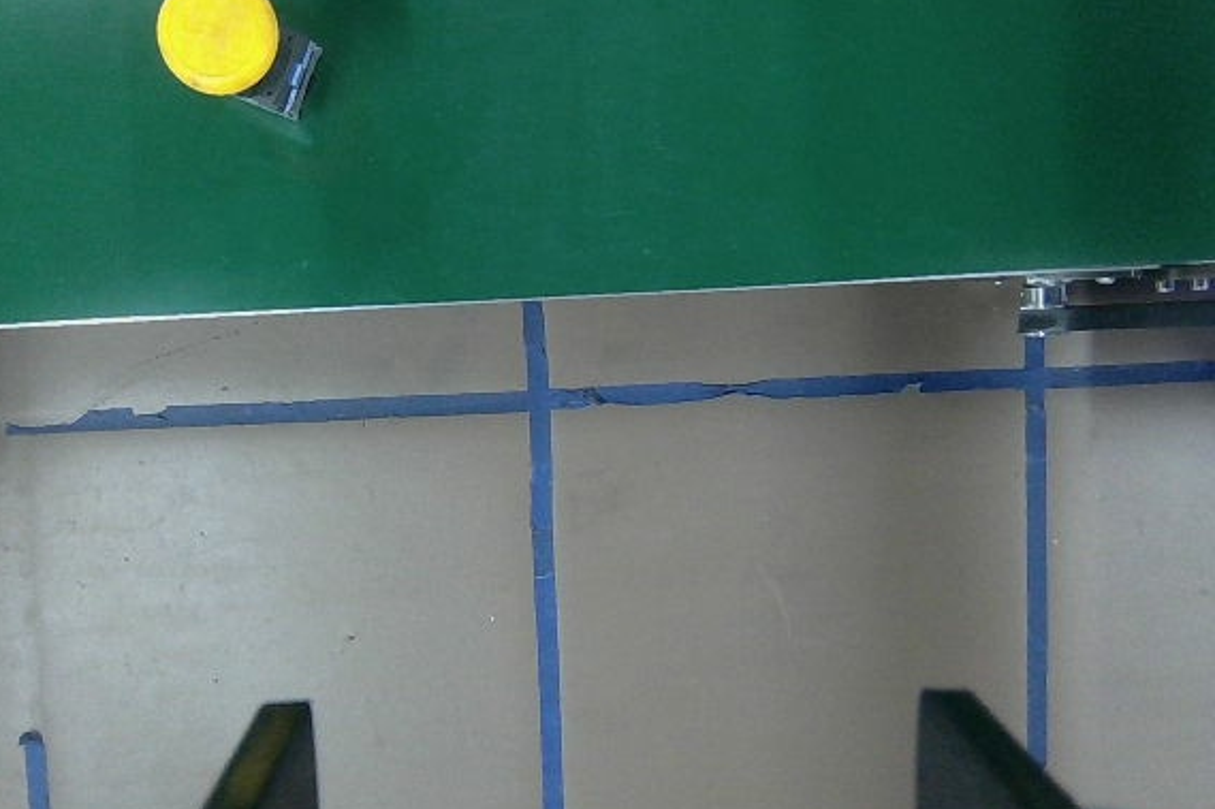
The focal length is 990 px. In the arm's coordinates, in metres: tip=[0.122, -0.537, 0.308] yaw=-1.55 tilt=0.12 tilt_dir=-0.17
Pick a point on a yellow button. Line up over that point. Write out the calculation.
Yellow button: at (216, 22)
Where the gripper would land: (549, 486)
Offset right in the image ~ -0.118 m
Offset up in the image ~ 0.184 m
Image right, in the arm's axes = (cos(yaw), sin(yaw)) = (cos(-1.55), sin(-1.55)) = (0.021, -1.000)
Image up, in the arm's axes = (-sin(yaw), cos(yaw)) = (1.000, 0.021)
Move = offset right * image right + offset up * image up = -0.118 * (0.021, -1.000) + 0.184 * (1.000, 0.021) = (0.182, 0.122) m
Goal = tip + move = (0.122, -0.537) + (0.182, 0.122) = (0.304, -0.415) m
Distance to move = sqrt(0.182**2 + 0.122**2) = 0.219 m
Already lined up (within 0.02 m)? 0.219 >= 0.02, so no
